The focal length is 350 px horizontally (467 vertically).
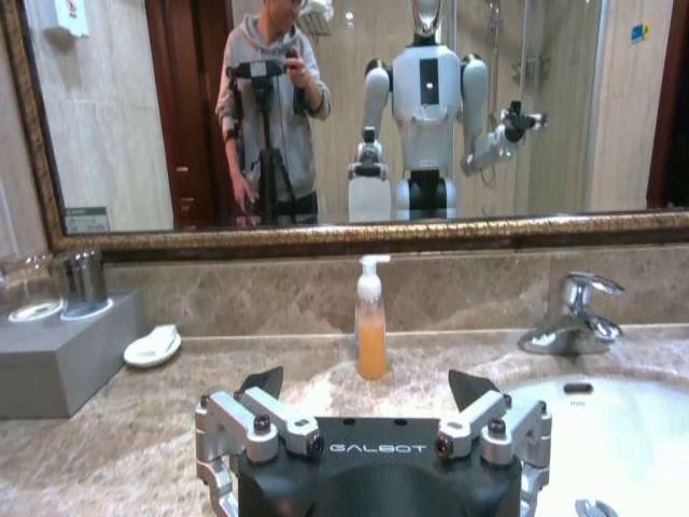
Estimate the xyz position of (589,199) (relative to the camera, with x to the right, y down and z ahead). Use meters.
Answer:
(1.520, -0.295, 2.192)

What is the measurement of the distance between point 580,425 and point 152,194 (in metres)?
1.286

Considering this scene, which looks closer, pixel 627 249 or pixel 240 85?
pixel 627 249

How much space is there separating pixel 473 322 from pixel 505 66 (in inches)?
106.58

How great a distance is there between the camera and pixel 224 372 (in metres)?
0.640

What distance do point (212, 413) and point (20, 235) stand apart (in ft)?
2.872

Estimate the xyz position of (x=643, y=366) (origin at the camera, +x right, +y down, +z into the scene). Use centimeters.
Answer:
(50.0, 13.4, 58.9)

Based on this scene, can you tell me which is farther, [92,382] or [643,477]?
[92,382]

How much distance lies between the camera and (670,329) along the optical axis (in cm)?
67.1

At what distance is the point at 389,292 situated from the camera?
70.4 cm

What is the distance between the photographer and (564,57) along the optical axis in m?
2.500

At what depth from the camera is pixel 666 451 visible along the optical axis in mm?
479

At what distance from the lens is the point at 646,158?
182.8 centimetres

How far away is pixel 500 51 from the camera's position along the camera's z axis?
2835 millimetres

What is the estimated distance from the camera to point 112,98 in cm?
102.8

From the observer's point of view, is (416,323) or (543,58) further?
(543,58)

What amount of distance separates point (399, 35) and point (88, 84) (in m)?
2.404

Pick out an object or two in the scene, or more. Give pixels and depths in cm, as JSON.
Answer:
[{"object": "sink counter", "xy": [129, 453], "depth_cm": 48.3}, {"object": "soap bottle", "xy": [371, 324], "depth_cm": 58.5}]
